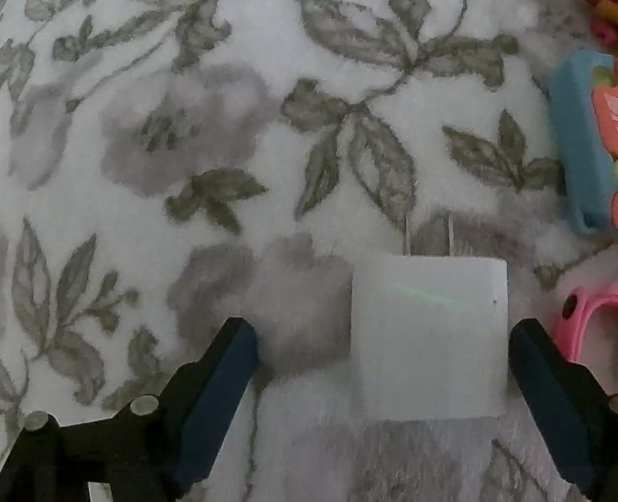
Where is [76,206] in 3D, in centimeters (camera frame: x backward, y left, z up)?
(-14.7, 9.7, 1.6)

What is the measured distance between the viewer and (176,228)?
13.7 centimetres

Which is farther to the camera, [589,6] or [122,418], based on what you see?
[589,6]

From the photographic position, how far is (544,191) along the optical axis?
0.398 ft

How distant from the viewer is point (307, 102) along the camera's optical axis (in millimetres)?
139

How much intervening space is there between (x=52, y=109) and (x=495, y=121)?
0.197 meters

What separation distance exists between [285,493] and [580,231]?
0.130 m

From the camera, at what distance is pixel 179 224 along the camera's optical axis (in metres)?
0.138

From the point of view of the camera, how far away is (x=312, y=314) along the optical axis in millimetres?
125

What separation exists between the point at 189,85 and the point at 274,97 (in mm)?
38

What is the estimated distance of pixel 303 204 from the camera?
13.2 cm

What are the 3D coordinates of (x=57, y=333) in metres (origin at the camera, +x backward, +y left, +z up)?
(-0.139, 0.103, -0.035)

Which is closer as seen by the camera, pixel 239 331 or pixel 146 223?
pixel 239 331

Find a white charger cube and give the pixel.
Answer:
[429, 337]

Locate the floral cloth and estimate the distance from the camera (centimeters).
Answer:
[184,108], 14.6 centimeters

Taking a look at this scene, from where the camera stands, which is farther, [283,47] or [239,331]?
[283,47]

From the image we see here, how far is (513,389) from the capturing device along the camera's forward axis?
11.2 centimetres

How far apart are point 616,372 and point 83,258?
7.89 inches

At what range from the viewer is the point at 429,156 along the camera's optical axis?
0.129m
